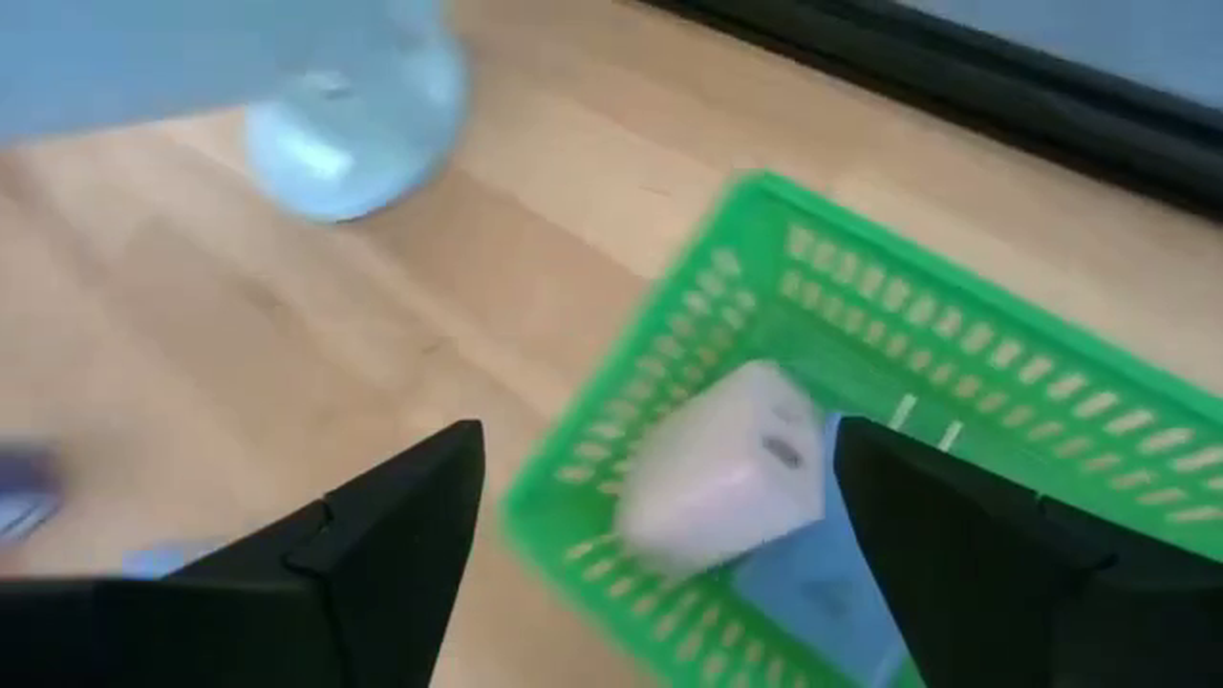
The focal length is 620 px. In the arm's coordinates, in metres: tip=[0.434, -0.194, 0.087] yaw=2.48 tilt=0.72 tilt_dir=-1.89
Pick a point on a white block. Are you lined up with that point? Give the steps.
White block: pixel (736, 465)
Going straight down, the gripper lands at: (704, 472)
Gap right in the image ≈ 0.008 m
Gap up in the image ≈ 0.001 m
Image right, in the arm's axes = (cos(yaw), sin(yaw)) = (cos(2.48), sin(2.48)) = (-0.789, 0.614)
Image up, in the arm's axes = (-sin(yaw), cos(yaw)) = (-0.614, -0.789)
Move = gap right × image right + gap up × image up = 0.008 × (-0.789, 0.614) + 0.001 × (-0.614, -0.789) = (-0.007, 0.004) m
New position = tip + move = (0.434, -0.194) + (-0.007, 0.004) = (0.427, -0.190) m
Distance to move = √((-0.007)² + 0.004²) = 0.008 m
Lined up (within 0.02 m)? 0.008 < 0.02, so yes
